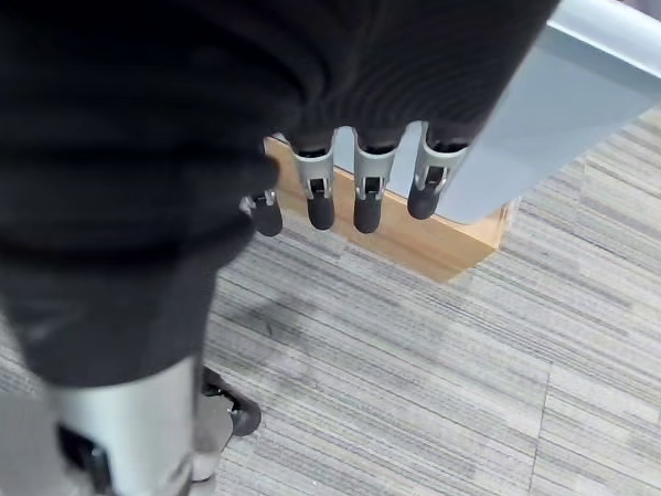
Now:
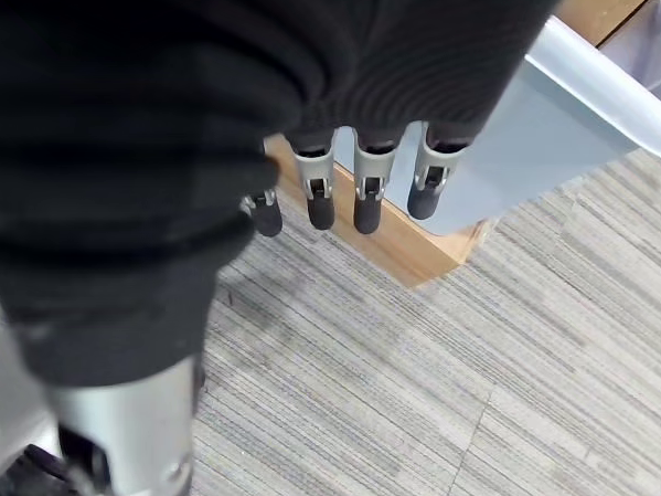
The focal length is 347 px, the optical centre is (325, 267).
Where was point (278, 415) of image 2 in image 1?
[341, 438]
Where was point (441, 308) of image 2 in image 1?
[479, 297]
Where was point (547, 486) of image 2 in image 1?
[628, 458]
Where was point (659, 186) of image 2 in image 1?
out of view
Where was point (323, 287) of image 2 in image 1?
[357, 299]
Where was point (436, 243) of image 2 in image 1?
[467, 232]
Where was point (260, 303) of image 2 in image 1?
[299, 327]
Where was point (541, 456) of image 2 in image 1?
[614, 428]
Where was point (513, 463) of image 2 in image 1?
[588, 441]
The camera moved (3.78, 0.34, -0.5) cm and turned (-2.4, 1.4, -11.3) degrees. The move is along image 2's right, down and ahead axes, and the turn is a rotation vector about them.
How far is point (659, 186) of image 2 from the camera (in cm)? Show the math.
In image 1: out of view, so can't triangulate
Depth by eye ~ 100.5 cm
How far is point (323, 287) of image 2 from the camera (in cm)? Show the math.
In image 1: (357, 299)
Lens distortion: small
With the camera's turn undone = (357, 299) rotated by (2.4, -1.4, 11.3) degrees = (343, 289)
Shift in x = 343 - 323 = 20 px
Pixels from centre = 343 - 325 = 18 px
Depth = (focal length * move right - pixels from centre * move ahead) / shift = (347 * 3.78 - 18 * (-0.5)) / 20 = (1311.66 - (-9)) / 20 = 1320.66 / 20 = 66.0 cm
